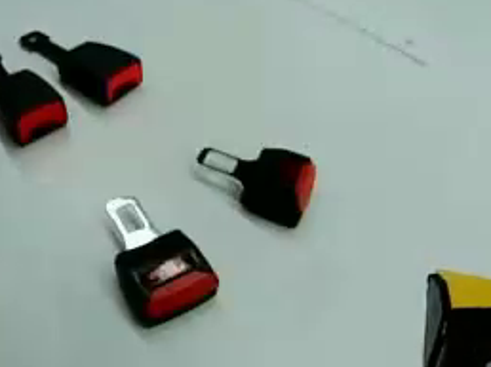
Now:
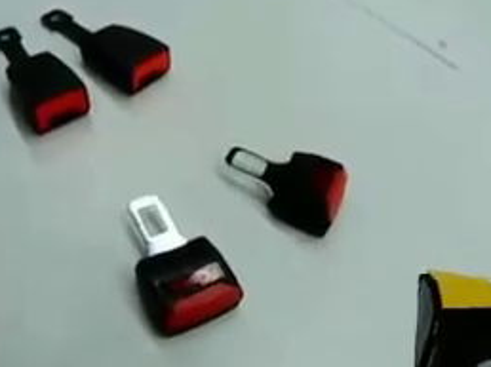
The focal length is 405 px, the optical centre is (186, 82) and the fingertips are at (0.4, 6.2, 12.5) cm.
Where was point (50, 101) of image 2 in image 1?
[30, 114]
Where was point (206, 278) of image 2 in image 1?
[183, 269]
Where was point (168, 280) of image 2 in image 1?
[146, 272]
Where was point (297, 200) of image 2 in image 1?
[268, 194]
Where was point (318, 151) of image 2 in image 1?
[286, 146]
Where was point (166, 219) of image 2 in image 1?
[142, 217]
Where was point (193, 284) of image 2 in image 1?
[169, 273]
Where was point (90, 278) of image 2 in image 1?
[72, 274]
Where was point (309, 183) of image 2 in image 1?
[278, 177]
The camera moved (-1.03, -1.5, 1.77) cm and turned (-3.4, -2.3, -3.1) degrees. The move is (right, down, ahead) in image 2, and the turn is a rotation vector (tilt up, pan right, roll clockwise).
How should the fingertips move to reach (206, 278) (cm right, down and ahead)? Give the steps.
Match in image 1: (183, 269)
Lens distortion: too large to triangulate
Depth ≈ 20.4 cm
Right of the camera ≈ 1.1 cm
Down from the camera ≈ 10.8 cm
From the fingertips = (right, down, depth) − fingertips = (1.1, 10.8, 20.4) − (0.4, 6.2, 12.5) = (0.7, 4.6, 7.9) cm
Would closing now pinch that exact spot? no
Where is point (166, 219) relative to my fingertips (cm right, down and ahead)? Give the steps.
Match in image 1: (142, 217)
Lens distortion: small
Without the rotation = (142, 217) rotated by (3.4, 2.3, 3.1) degrees = (153, 188)
Shift in y = 188 − 219 = -31 px
Pixels from centre = 188 − 82 = 106 px
Depth = (focal length × move down − pixels from centre × move ahead) ÷ shift = (405 × (-1.5) − 106 × 1.77) ÷ (-31) = (-607.5 − 187.62) ÷ (-31) = -795.12 ÷ (-31) = 25.6 cm
Right of the camera ≈ -1.3 cm
Down from the camera ≈ 9.1 cm
From the fingertips = (right, down, depth) − fingertips = (-1.3, 9.1, 25.6) − (0.4, 6.2, 12.5) = (-1.7, 2.9, 13.1) cm
Would closing now pinch that exact spot? no
